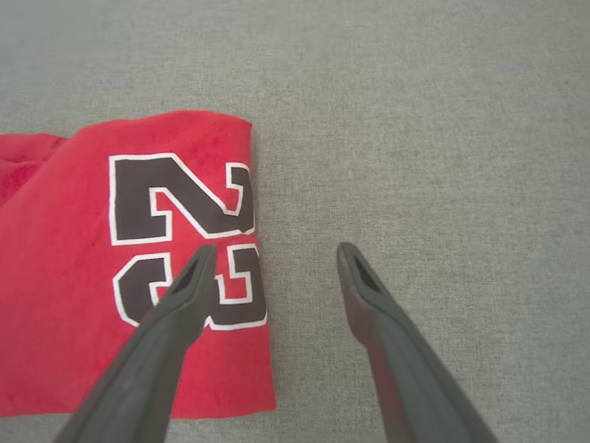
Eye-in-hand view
[request] For this photo, is the spot at (x=14, y=112) or the spot at (x=284, y=391) closer to the camera?
[reply] The spot at (x=284, y=391) sits closer.
[request] I'd like the distance from the camera to the spot at (x=420, y=215).
[reply] Close to 0.175 meters.
[request] How far off is the spot at (x=532, y=72) from the spot at (x=14, y=112)?
[reply] Around 0.384 meters, point to point.
[request] Assess if the spot at (x=532, y=72) is at a larger distance from the camera than the spot at (x=105, y=171). Write 1 for yes and 0 for no.
[reply] 1
[request] Roughly how far is the spot at (x=420, y=215) from the spot at (x=494, y=231) in the actual scene?
[reply] Roughly 0.041 meters.
[request] The spot at (x=131, y=407) — depth?
[reply] Close to 0.054 meters.
[request] How far away from the viewer does the spot at (x=494, y=231) sit?
[reply] Roughly 0.169 meters from the viewpoint.
